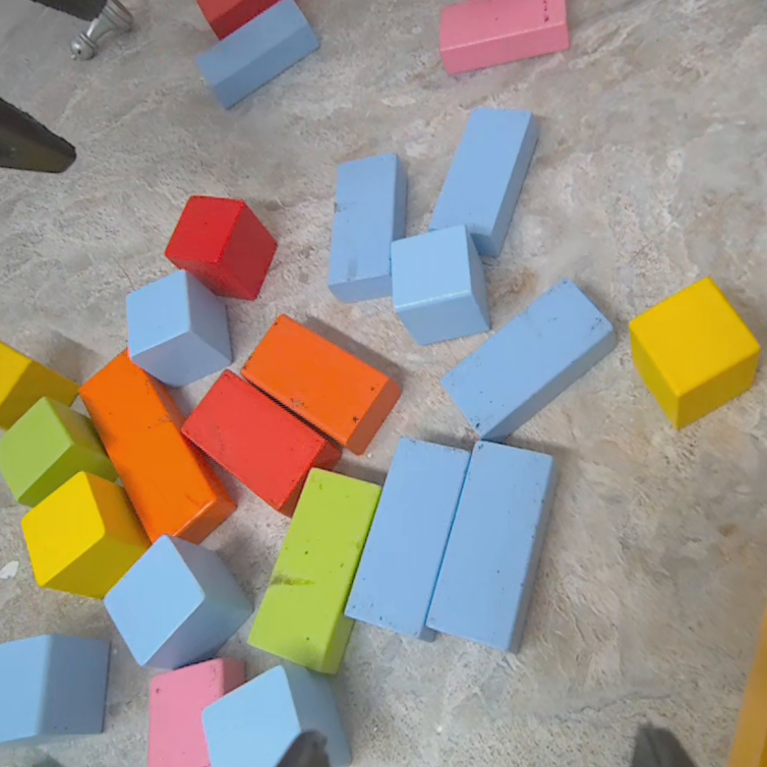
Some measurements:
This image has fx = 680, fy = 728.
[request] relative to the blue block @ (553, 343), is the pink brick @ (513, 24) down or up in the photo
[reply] up
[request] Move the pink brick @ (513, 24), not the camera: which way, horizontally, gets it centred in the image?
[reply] left
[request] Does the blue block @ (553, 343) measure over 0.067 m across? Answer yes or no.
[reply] no
